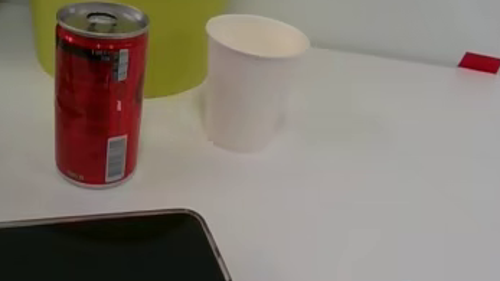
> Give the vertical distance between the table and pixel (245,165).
about 0.0 cm
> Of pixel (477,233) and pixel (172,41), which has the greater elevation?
pixel (172,41)
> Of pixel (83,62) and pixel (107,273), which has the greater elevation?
pixel (83,62)
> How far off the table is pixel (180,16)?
about 7.0 cm
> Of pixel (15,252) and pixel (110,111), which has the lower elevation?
pixel (15,252)
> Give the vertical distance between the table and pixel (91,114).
about 5.7 cm
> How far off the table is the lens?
about 22.5 cm
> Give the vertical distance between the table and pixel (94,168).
about 1.7 cm
